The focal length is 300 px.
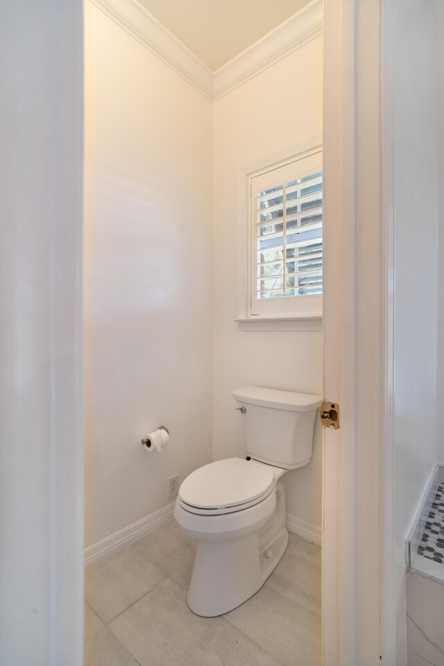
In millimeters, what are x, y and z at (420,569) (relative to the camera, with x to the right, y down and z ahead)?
(525, 629, 804)

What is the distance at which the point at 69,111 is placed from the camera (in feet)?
0.90

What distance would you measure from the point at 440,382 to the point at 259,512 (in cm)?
93

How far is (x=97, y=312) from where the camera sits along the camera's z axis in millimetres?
1424

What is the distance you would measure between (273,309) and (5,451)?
161 cm

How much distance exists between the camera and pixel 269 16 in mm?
1599

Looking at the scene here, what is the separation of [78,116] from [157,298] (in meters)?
1.41

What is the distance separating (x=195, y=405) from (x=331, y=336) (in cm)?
135

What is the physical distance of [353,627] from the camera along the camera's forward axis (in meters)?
0.67

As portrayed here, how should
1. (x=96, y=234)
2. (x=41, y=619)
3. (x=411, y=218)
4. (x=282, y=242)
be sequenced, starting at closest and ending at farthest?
(x=41, y=619) → (x=411, y=218) → (x=96, y=234) → (x=282, y=242)

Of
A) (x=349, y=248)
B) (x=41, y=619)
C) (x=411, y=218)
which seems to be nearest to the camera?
(x=41, y=619)

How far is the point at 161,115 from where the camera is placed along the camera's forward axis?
5.60 ft

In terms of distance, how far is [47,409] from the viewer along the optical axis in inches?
10.2

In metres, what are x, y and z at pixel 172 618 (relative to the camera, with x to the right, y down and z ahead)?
(-0.19, 1.08, 1.15)

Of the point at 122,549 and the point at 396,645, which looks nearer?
the point at 396,645

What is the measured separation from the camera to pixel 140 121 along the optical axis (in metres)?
1.60

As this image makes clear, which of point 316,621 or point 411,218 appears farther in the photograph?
point 316,621

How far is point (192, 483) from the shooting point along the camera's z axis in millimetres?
1299

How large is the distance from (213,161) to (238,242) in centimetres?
62

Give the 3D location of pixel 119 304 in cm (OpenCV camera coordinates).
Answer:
(-51, -14, 151)

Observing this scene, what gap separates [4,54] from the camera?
24cm

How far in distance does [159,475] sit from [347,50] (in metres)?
1.84

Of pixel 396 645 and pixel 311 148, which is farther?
pixel 311 148
